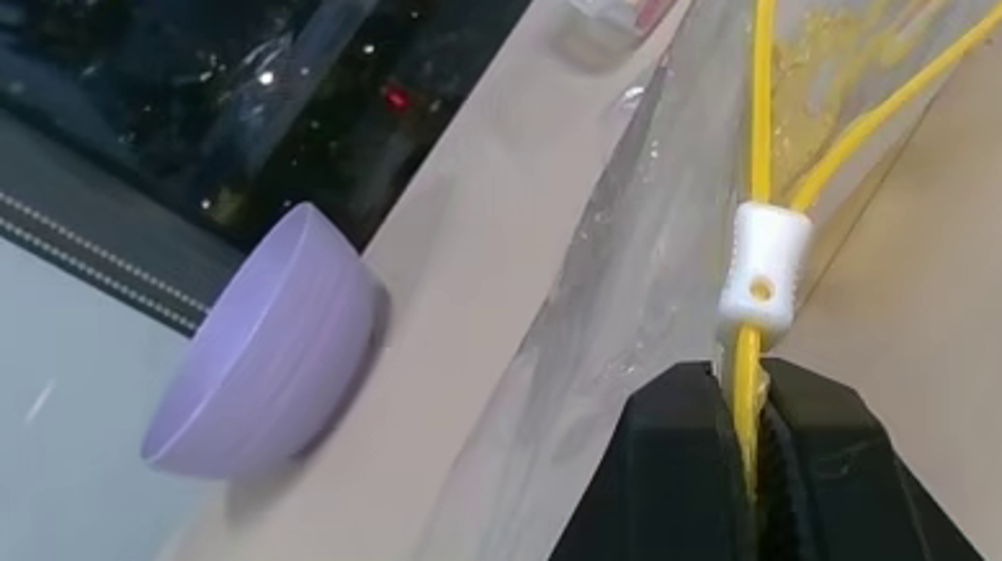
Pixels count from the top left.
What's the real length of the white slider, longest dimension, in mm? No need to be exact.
11 mm
